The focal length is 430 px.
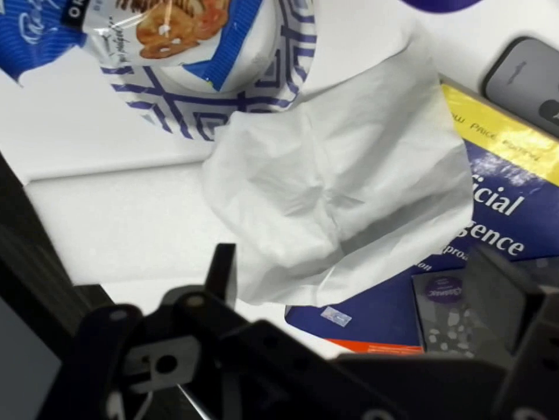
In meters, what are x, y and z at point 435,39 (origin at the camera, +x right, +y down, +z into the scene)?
(0.106, -0.115, 0.294)

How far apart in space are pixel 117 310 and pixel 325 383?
0.06 m

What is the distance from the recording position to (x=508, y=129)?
279 millimetres

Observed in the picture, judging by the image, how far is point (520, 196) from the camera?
304mm

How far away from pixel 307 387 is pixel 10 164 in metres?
0.39

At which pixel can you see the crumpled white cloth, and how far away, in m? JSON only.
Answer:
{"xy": [337, 187], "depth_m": 0.339}

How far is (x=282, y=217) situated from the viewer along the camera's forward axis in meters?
0.34

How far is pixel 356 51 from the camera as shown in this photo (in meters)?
0.30

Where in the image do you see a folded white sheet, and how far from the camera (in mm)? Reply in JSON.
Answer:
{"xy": [126, 228], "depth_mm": 387}

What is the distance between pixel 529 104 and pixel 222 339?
0.30m

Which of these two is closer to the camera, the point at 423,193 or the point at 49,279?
the point at 423,193

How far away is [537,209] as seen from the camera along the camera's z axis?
1.009 feet

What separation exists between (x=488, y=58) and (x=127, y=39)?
237mm

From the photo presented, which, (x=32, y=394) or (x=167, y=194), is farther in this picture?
(x=32, y=394)

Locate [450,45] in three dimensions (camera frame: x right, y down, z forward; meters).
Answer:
(0.116, -0.112, 0.295)

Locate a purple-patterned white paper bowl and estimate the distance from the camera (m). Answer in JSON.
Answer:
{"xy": [293, 64], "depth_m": 0.278}

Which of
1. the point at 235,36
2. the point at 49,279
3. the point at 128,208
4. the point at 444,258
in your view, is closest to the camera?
the point at 235,36

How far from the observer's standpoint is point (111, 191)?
0.37 m

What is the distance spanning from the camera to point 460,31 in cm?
29.0

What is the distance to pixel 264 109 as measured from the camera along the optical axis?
0.964 feet
